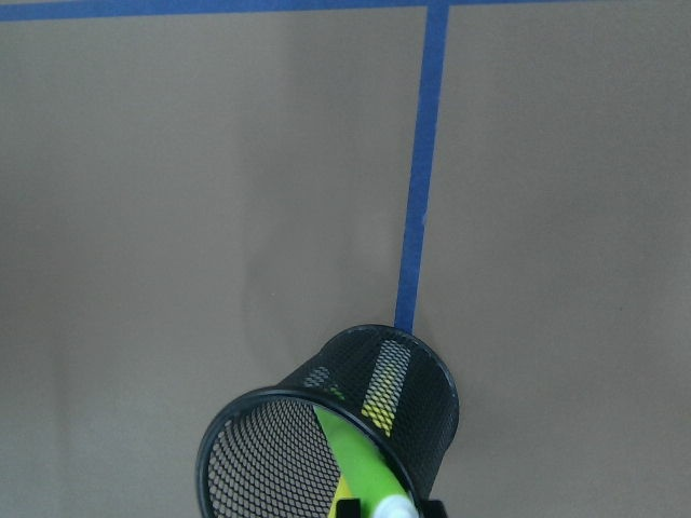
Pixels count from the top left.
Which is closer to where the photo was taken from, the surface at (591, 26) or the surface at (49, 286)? The surface at (591, 26).
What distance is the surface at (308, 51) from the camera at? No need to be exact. About 25 centimeters.
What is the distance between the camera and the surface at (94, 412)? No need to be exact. About 35 centimeters.
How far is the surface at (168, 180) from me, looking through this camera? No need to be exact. About 29 centimeters.
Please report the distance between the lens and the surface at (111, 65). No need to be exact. About 30 centimeters.
